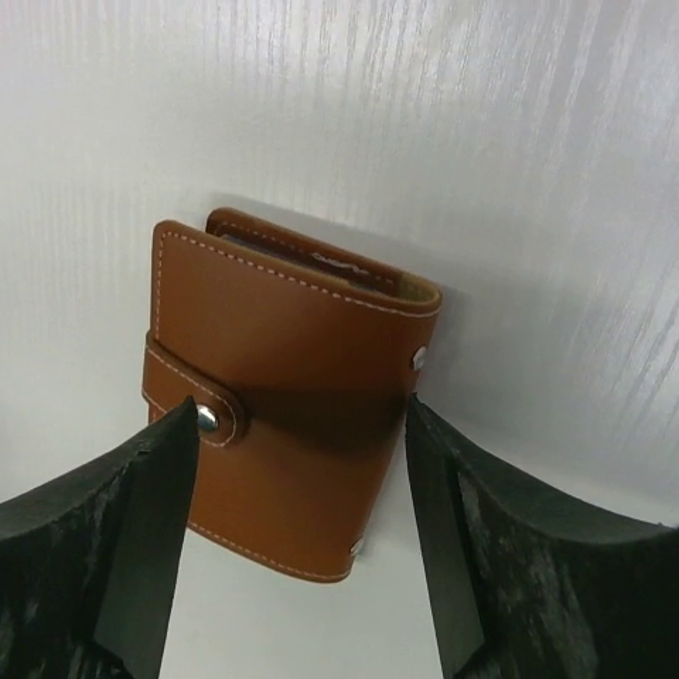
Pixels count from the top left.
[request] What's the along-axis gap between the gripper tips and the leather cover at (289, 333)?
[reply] around 12 millimeters
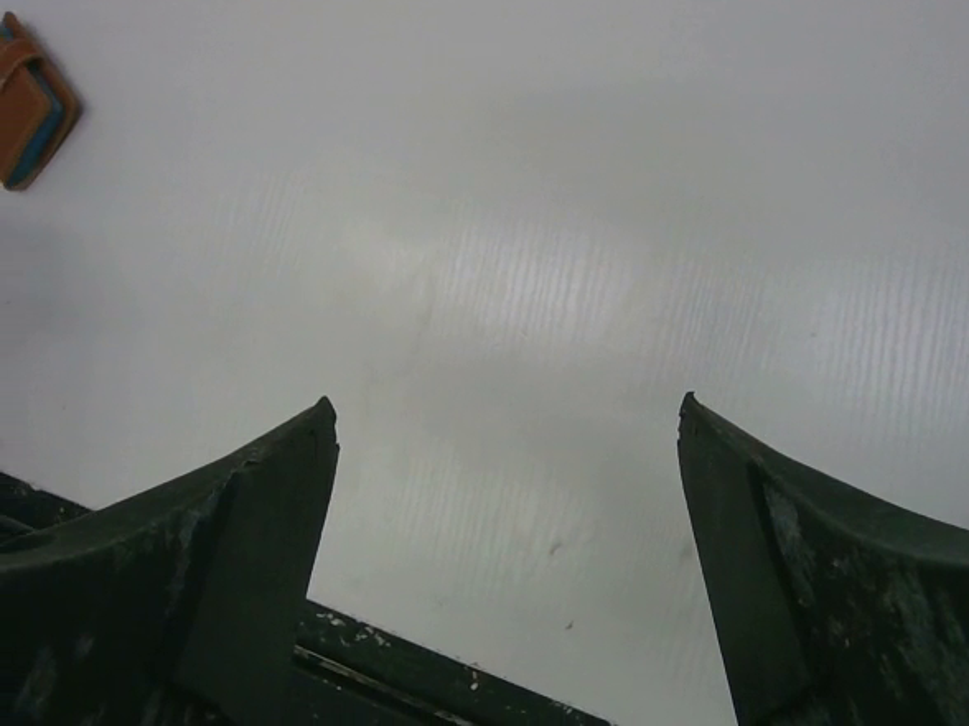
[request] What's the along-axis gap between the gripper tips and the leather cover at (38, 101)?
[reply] around 303 millimeters
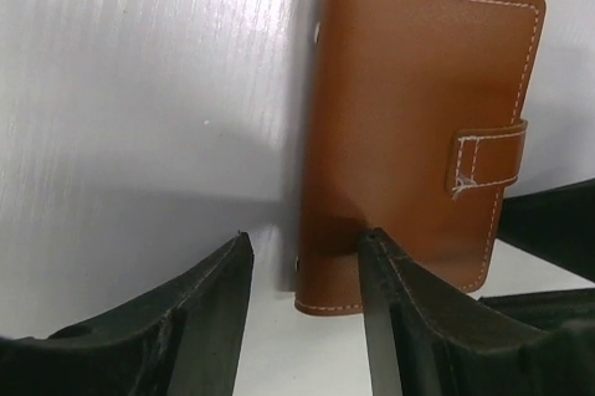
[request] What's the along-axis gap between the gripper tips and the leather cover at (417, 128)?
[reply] around 23 millimeters
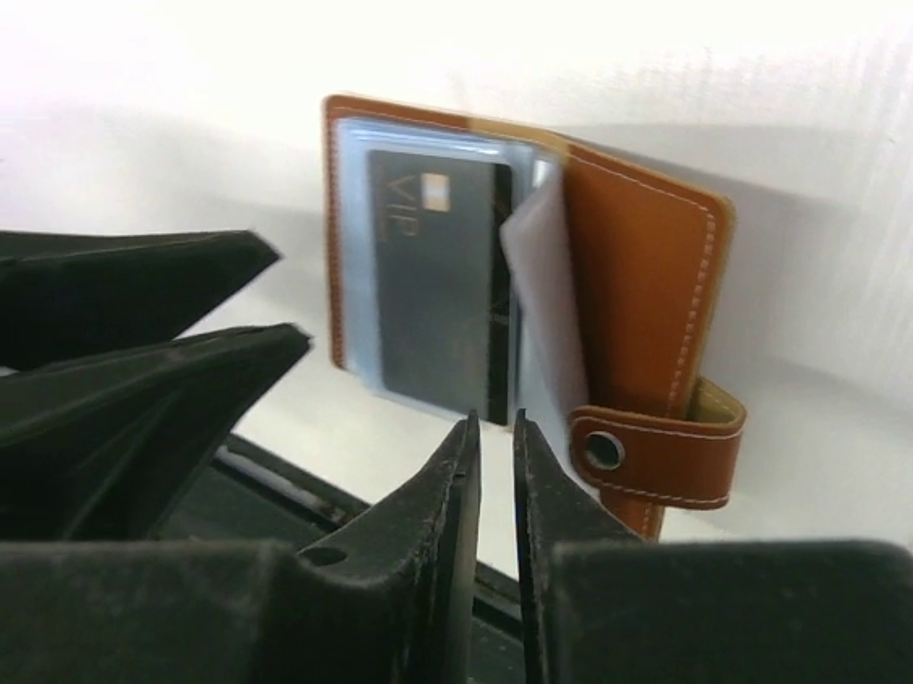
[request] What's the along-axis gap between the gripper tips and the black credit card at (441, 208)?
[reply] around 76 millimeters
